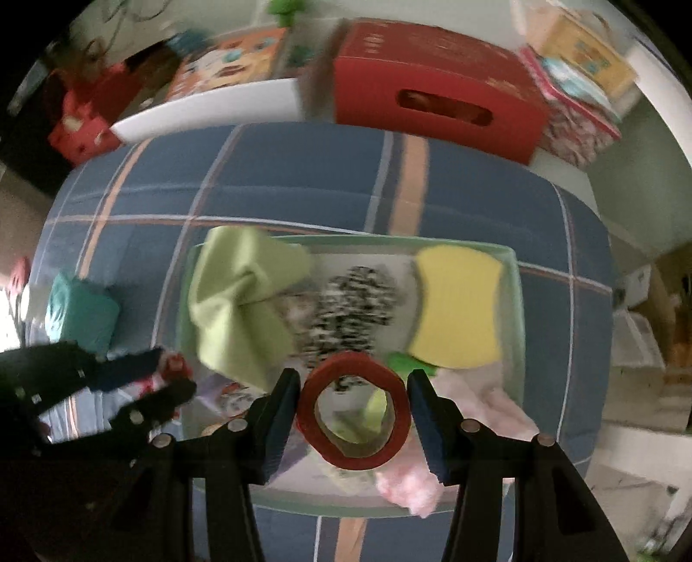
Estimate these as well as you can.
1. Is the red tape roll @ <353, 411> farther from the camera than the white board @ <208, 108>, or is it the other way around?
The white board.
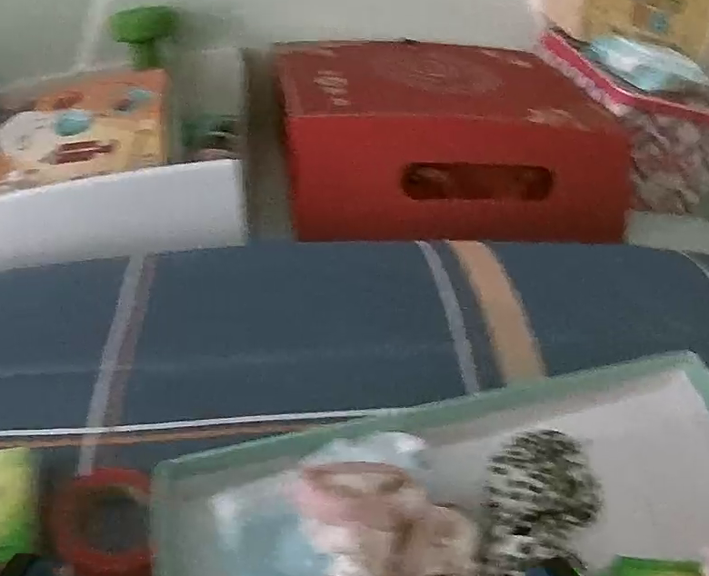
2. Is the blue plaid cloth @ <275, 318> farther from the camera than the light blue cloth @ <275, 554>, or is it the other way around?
The blue plaid cloth.
